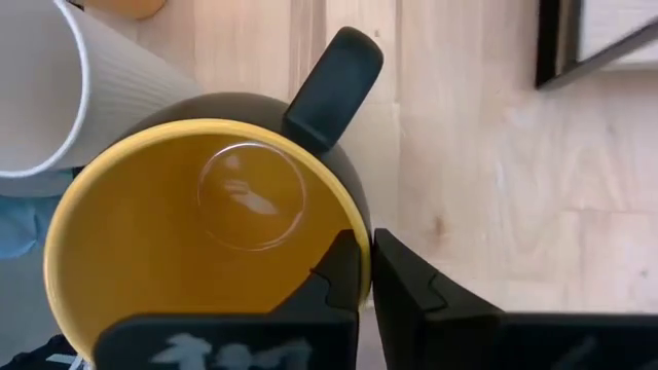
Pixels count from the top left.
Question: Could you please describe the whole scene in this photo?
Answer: A gripper with black fingers is at a mug that has a dark outside, a yellow-orange inside and a dark handle, seen from above on a pale wooden surface. A white, ribbed cup-like object is beside it on the left, with something light blue below that. Part of a black-edged object shows in the top right corner.

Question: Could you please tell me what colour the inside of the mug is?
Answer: The inside of the mug is yellow-orange.

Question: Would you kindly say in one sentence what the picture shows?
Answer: The picture shows a close view from above of a mug at the black fingers of a gripper, over a light wooden surface.

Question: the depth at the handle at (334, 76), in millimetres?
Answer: 105 millimeters

